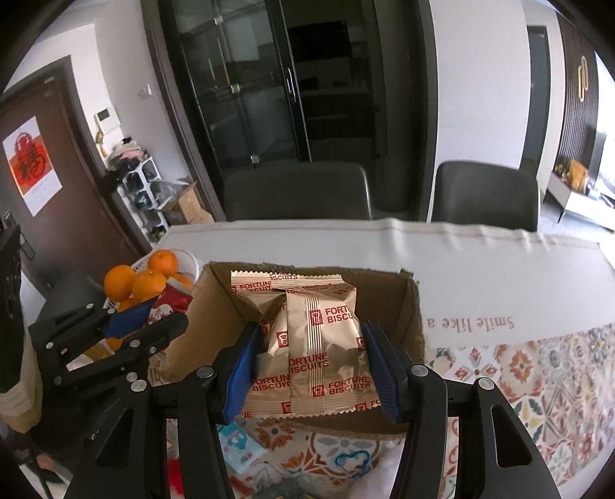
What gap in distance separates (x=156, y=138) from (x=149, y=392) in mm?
1815

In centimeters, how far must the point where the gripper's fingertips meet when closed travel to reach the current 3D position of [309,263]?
32.9

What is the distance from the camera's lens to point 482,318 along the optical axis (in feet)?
1.00

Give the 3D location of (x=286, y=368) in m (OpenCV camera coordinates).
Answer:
(-0.011, 0.045, 0.096)

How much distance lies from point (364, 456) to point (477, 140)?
4.640 ft

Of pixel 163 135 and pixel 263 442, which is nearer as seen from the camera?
pixel 263 442

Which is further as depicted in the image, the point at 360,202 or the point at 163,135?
the point at 163,135

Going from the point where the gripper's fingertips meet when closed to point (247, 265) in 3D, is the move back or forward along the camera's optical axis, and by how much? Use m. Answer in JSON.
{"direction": "forward", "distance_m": 0.124}

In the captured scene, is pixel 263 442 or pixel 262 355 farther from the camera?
pixel 263 442

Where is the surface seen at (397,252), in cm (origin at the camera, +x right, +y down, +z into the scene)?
(16.5, -2.2, 43.4)

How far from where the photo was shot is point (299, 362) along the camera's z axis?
0.317ft

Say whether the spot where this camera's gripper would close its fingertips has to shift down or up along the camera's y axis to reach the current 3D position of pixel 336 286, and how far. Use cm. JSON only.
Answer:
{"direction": "up", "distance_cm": 2.5}

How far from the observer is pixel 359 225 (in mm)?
507

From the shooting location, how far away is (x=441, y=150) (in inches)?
40.45

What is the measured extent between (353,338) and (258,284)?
0.05m

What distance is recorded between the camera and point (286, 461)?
220mm

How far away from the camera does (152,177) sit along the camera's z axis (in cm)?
137.2

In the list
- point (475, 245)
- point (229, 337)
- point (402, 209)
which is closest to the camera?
point (229, 337)

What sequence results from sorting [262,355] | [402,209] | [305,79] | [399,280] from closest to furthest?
[262,355], [399,280], [305,79], [402,209]

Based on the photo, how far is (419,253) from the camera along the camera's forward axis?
1.392ft

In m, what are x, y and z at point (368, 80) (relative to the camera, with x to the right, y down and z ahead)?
(0.346, -1.100, 1.073)

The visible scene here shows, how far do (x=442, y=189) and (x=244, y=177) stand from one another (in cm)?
48.6

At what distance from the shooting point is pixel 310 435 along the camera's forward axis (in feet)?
0.80

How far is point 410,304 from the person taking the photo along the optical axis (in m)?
0.21

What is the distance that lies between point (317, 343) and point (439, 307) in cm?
31.8

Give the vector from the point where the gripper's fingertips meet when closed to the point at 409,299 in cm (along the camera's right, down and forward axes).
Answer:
(9.3, -0.2, 8.4)

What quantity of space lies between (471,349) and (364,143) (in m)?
1.46
